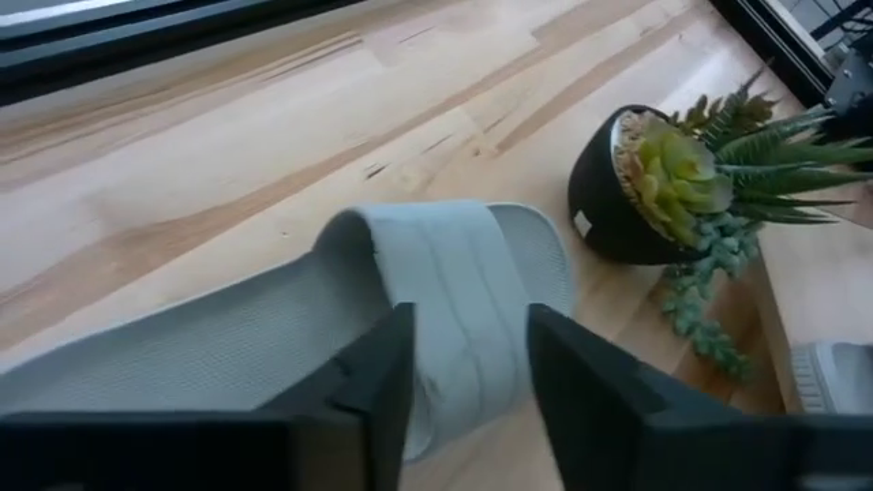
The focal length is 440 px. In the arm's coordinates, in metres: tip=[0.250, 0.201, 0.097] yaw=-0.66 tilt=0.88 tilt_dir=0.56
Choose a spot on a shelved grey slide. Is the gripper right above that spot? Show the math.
Shelved grey slide: pixel (465, 258)
Spot straight below the gripper: (368, 391)
Offset right in the image ≈ 0.023 m
Offset up in the image ≈ 0.046 m
Image right, in the arm's axes = (cos(yaw), sin(yaw)) = (cos(-0.66), sin(-0.66)) = (0.790, -0.613)
Image up, in the arm's axes = (-sin(yaw), cos(yaw)) = (0.613, 0.790)
Move = offset right * image right + offset up * image up = 0.023 * (0.790, -0.613) + 0.046 * (0.613, 0.790) = (0.046, 0.022) m
Goal = tip + move = (0.250, 0.201) + (0.046, 0.022) = (0.296, 0.223) m
Length of the move = sqrt(0.046^2 + 0.022^2) = 0.051 m
Lined up (within 0.02 m)? 0.051 >= 0.02, so no
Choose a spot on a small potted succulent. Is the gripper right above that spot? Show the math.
Small potted succulent: pixel (684, 182)
Spot straight below the gripper: (368, 391)
Offset right in the image ≈ 0.145 m
Offset up in the image ≈ 0.104 m
Image right, in the arm's axes = (cos(yaw), sin(yaw)) = (cos(-0.66), sin(-0.66)) = (0.790, -0.613)
Image up, in the arm's axes = (-sin(yaw), cos(yaw)) = (0.613, 0.790)
Move = offset right * image right + offset up * image up = 0.145 * (0.790, -0.613) + 0.104 * (0.613, 0.790) = (0.178, -0.007) m
Goal = tip + move = (0.250, 0.201) + (0.178, -0.007) = (0.428, 0.194) m
Length of the move = sqrt(0.178^2 + (-0.007)^2) = 0.178 m
Lined up (within 0.02 m)? 0.178 >= 0.02, so no
